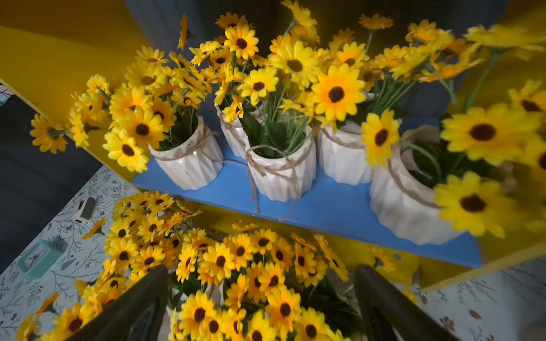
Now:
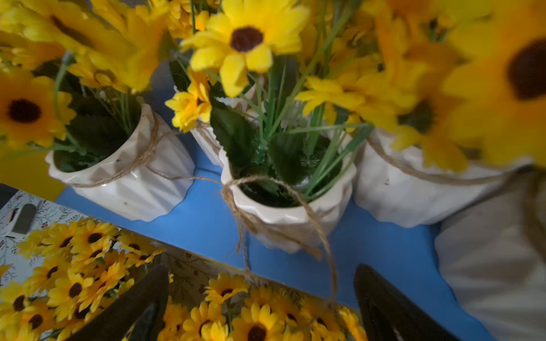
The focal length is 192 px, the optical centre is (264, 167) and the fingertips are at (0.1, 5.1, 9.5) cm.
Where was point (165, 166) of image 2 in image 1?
[209, 152]
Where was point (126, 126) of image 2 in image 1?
[189, 129]
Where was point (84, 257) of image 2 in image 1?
[157, 210]
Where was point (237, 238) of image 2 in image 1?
[252, 194]
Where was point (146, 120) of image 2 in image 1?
[201, 124]
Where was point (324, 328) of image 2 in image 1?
[303, 240]
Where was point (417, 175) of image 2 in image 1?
[344, 145]
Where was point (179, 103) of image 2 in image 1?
[227, 111]
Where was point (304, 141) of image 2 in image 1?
[286, 129]
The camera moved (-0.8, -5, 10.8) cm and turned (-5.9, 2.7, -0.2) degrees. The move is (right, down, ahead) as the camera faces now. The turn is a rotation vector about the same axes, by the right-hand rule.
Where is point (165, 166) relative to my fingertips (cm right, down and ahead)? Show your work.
Same point in image 1: (209, 152)
Lens distortion: small
With the camera's turn undone = (209, 152) rotated by (5.9, -2.7, 0.2) degrees = (198, 131)
Disparity in y = 131 - 166 = -35 px
Pixels from centre = 131 - 167 = -36 px
Depth = (focal length * move down - pixels from centre * move ahead) / disparity = (192 * (-5) - (-36) * 10.8) / (-35) = (-960 - (-388.8)) / (-35) = -571.2 / (-35) = 16.3 cm
Right of the camera = (x - centre x) * depth / focal length = (165 - 264) * 16.3 / 192 = -8.4 cm
Down from the camera = (y - centre y) * depth / focal length = (166 - 167) * 16.3 / 192 = -0.1 cm
Offset = (right, down, depth) - fingertips = (-8.4, -0.1, 16.3) - (0.1, 5.1, 9.5) = (-8.5, -5.2, 6.8) cm
Between the fingers? no
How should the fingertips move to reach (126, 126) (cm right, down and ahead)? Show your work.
Same point in image 1: (189, 129)
Lens distortion: small
With the camera's turn undone = (189, 129) rotated by (5.9, -2.7, 0.2) degrees = (176, 107)
Disparity in x = 176 - 126 = 50 px
Pixels from centre = 176 - 264 = -88 px
Depth = (focal length * move right - pixels from centre * move ahead) / disparity = (192 * (-0.8) - (-88) * 10.8) / 50 = (-153.6 - (-950.4)) / 50 = 796.8 / 50 = 15.9 cm
Right of the camera ≈ -11.5 cm
Down from the camera ≈ -3.2 cm
Offset = (right, down, depth) - fingertips = (-11.5, -3.2, 15.9) - (0.1, 5.1, 9.5) = (-11.6, -8.3, 6.4) cm
Between the fingers? no
